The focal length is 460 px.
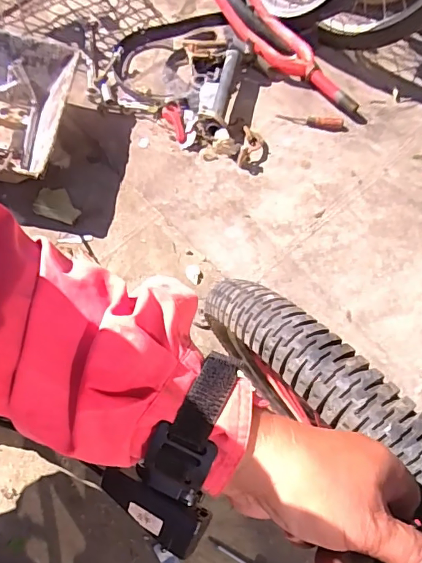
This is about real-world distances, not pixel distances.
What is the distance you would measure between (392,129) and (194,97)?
0.43m

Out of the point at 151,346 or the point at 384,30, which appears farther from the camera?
the point at 384,30

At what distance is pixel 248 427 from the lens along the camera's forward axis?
0.779ft

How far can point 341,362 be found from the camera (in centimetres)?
34.4

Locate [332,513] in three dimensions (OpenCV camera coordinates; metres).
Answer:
(0.063, 0.122, 0.229)

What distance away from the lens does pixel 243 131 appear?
105.9 cm

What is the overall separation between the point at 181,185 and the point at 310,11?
1.534 ft

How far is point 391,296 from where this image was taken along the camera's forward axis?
931 mm

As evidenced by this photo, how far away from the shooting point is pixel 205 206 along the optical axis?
97.1 centimetres

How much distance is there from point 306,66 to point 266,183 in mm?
295

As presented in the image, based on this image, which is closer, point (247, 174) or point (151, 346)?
point (151, 346)

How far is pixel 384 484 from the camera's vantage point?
0.25m

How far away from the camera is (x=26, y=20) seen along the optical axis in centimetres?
110.8

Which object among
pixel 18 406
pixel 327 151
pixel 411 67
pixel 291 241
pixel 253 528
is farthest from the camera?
pixel 411 67

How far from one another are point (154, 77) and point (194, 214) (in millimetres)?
349

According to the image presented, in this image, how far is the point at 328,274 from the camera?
3.039 feet

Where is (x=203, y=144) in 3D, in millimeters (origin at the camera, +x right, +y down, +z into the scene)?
(-21, -270, 1020)

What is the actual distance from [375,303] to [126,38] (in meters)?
0.79

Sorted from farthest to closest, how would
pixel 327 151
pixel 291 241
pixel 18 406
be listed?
pixel 327 151, pixel 291 241, pixel 18 406

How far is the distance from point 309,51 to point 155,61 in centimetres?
33.8

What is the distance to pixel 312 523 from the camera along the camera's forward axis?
0.763ft

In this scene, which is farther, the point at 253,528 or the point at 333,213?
the point at 333,213

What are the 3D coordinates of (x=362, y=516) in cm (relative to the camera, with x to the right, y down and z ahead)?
(7.9, 12.4, 23.2)
